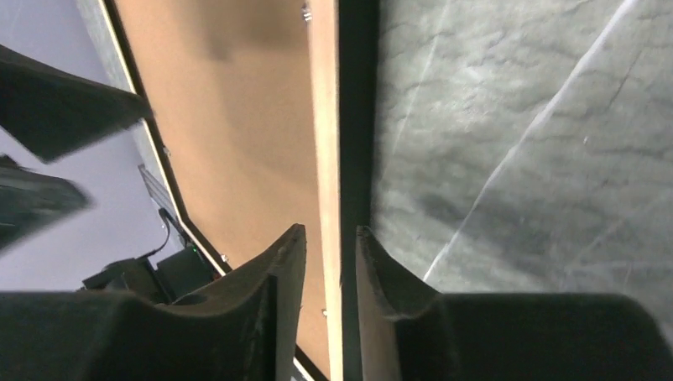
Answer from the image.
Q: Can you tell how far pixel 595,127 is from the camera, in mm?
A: 91 mm
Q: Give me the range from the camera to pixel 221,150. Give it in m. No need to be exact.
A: 0.29 m
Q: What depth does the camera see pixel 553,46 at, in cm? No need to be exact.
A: 9 cm
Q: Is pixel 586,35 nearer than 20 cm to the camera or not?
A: yes
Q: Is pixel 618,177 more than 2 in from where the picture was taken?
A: yes
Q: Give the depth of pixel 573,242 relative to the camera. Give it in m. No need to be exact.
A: 0.11 m
